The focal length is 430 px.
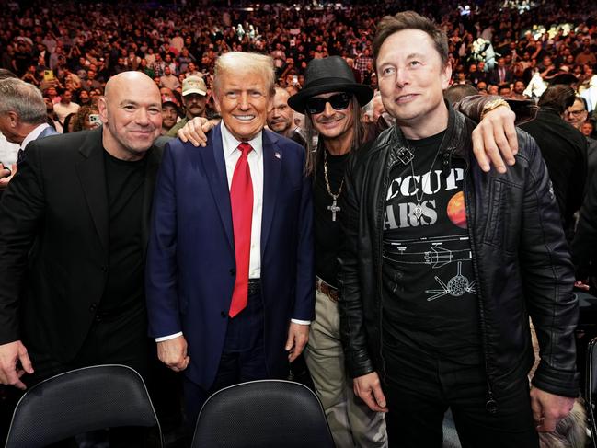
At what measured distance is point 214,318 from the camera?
1.93 m

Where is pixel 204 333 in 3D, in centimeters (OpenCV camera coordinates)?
(-42, 49, 195)

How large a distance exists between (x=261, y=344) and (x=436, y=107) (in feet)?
4.26

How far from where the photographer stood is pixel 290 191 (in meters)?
2.03

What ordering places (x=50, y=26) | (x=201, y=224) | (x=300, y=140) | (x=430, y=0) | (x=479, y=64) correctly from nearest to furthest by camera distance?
(x=201, y=224), (x=300, y=140), (x=479, y=64), (x=50, y=26), (x=430, y=0)

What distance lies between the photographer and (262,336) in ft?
6.76

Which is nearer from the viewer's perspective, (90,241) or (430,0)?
(90,241)

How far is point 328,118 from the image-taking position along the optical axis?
6.84ft

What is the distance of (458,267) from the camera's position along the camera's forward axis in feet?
5.00

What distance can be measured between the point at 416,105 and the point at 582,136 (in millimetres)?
2430

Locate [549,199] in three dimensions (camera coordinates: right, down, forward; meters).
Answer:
(0.86, -0.09, 1.49)

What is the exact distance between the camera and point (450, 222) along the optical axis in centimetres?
153

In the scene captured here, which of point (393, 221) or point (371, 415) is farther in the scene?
point (371, 415)

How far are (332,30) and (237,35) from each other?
421 centimetres

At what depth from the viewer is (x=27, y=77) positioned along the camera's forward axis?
10500mm

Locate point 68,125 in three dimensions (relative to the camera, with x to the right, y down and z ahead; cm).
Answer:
(-291, -125, 550)

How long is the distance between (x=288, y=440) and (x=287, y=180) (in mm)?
1088

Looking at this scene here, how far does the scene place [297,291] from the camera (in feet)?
6.86

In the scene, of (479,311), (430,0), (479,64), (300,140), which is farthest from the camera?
(430,0)

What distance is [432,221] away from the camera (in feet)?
5.06

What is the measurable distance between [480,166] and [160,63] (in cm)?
1303

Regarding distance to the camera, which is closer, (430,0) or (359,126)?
(359,126)

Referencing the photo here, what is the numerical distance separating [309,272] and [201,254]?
52cm
